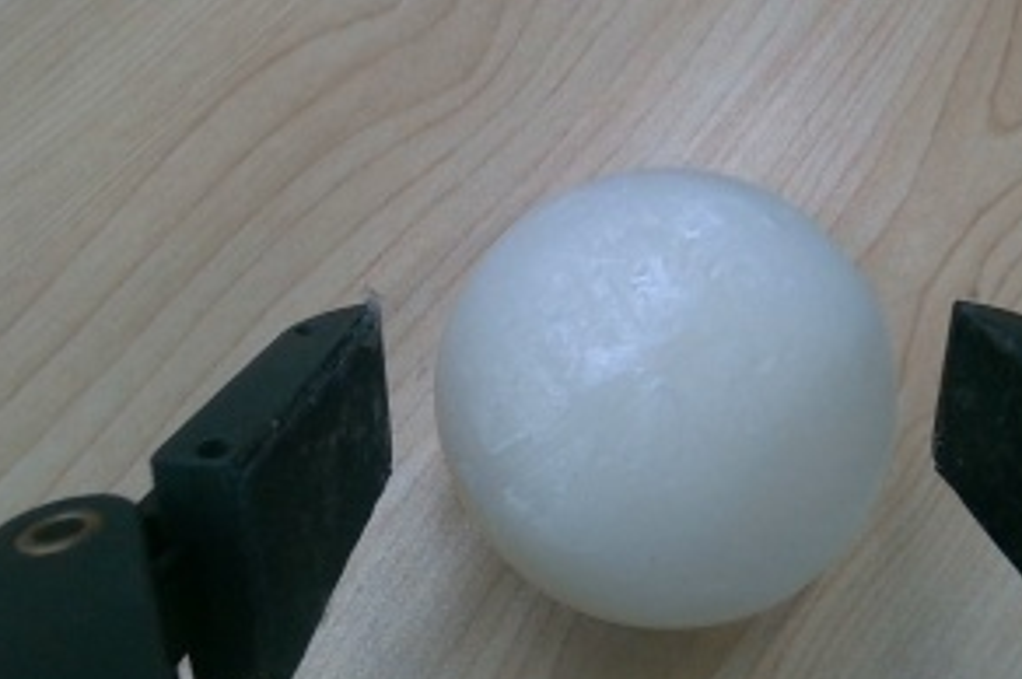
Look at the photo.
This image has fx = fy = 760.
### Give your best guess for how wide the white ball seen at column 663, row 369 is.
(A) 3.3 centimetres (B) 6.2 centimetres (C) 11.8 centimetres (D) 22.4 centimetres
(B) 6.2 centimetres

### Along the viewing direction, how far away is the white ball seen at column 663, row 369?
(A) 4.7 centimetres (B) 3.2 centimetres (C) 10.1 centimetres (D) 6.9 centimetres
(C) 10.1 centimetres

